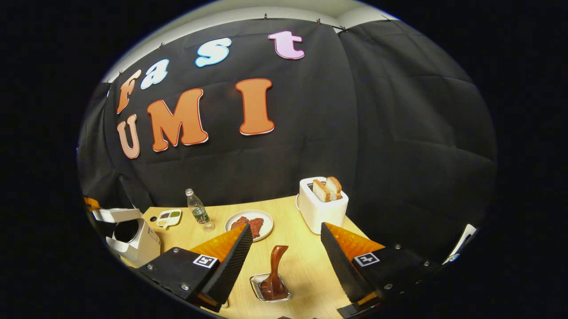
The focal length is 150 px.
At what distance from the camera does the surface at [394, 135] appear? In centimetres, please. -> The surface at [394, 135] sits about 51 centimetres away.
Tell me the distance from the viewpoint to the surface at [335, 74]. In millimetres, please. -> Approximately 632 millimetres.
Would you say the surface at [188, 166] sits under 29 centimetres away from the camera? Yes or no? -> no
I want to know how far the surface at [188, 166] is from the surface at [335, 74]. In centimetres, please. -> Close to 100 centimetres.
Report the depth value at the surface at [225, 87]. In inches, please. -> 22 inches from the camera.
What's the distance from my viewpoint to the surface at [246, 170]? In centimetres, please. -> Roughly 71 centimetres.
